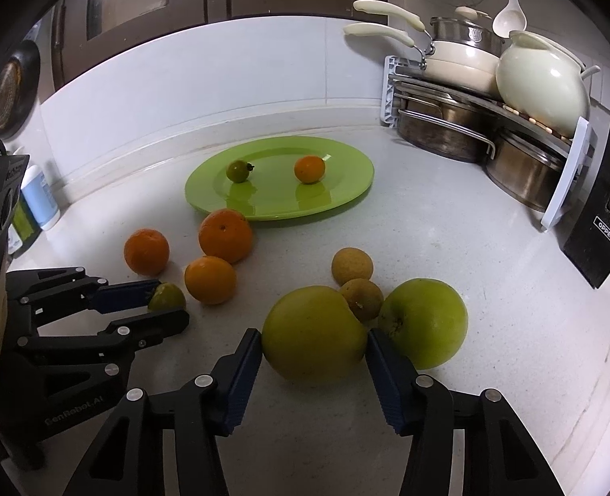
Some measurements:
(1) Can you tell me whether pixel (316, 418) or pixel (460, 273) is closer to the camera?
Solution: Pixel (316, 418)
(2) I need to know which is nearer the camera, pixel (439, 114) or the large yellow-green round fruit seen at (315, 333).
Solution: The large yellow-green round fruit seen at (315, 333)
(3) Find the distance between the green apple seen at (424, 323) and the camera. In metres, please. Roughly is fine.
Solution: About 0.10m
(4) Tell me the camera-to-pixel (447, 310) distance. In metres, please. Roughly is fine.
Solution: About 0.10m
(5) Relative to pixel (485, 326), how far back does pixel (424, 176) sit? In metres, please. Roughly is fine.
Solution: About 0.16m
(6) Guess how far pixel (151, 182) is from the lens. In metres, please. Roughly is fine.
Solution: About 0.33m
